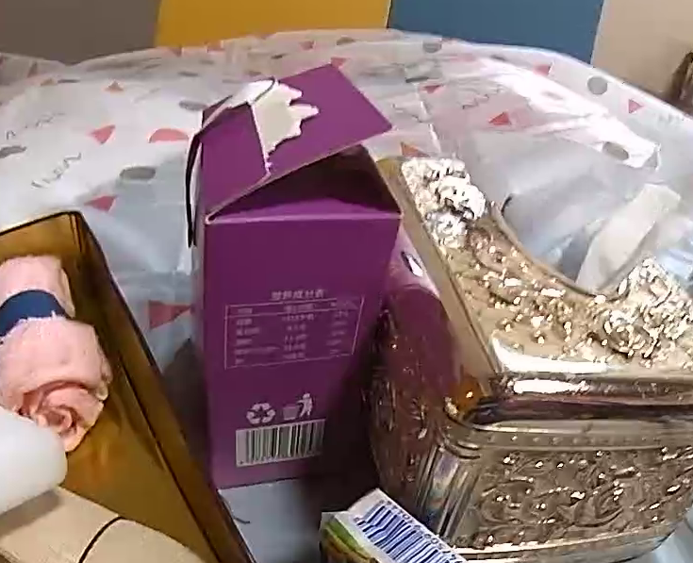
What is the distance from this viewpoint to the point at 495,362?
153 mm

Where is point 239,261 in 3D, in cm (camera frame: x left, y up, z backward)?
(3.2, 0.7, -17.2)

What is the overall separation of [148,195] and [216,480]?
0.296 meters

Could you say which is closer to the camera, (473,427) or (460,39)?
(473,427)

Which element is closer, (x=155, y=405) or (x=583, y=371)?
(x=583, y=371)

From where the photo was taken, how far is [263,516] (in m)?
0.215

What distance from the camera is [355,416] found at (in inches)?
8.84

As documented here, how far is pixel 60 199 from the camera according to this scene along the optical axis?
432 mm

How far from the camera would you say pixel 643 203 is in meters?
0.187

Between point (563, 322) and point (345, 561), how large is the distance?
9.8 centimetres

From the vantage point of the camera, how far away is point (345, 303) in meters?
0.193

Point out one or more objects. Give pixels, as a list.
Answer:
- gold tray (172,401)

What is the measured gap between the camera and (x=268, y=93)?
22.7 cm

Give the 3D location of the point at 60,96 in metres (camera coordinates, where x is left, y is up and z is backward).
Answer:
(0.322, 0.226, -0.575)

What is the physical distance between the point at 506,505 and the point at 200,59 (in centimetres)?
87.6

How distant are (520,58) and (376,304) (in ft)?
2.507

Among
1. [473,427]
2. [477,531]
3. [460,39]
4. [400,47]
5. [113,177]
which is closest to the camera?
[473,427]

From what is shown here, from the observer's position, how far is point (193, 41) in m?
0.926
